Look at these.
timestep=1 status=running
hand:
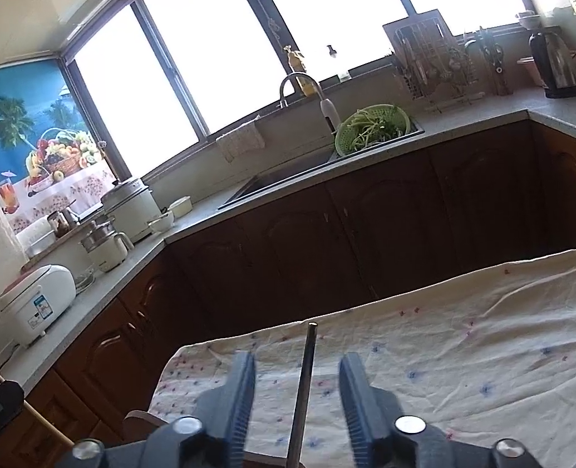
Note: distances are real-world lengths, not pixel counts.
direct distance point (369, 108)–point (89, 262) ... 1.4 m
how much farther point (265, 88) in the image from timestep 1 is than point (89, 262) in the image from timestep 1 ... 0.3 m
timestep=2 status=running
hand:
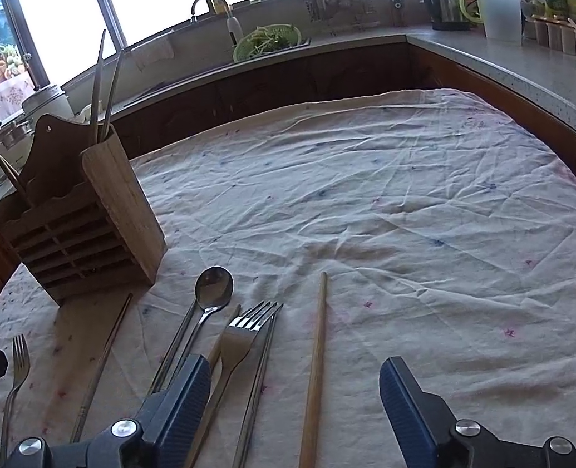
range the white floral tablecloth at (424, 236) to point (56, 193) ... 0.3 m
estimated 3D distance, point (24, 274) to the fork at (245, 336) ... 0.4 m
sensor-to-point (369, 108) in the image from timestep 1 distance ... 1.3 m
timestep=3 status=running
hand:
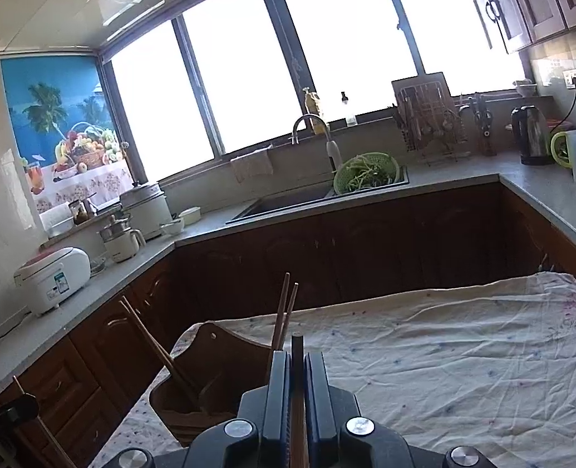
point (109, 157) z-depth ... 2.1 m
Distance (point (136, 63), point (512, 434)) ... 2.7 m
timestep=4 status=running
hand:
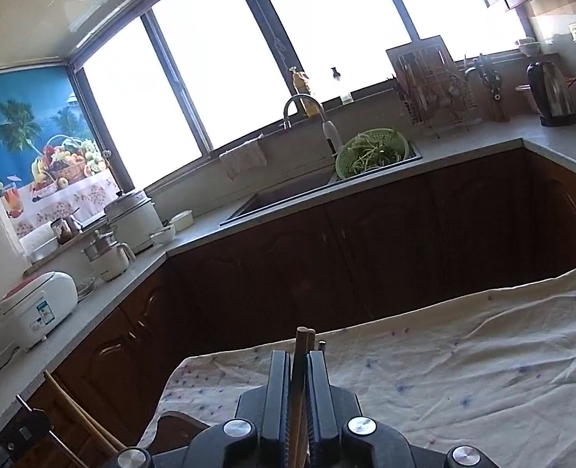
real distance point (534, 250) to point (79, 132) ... 2.5 m
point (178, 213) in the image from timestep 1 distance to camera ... 1.6 m
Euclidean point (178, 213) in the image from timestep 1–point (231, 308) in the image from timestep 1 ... 0.5 m
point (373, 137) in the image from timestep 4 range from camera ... 1.3 m
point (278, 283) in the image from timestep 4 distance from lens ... 1.3 m
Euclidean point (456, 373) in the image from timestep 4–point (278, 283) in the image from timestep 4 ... 1.0 m
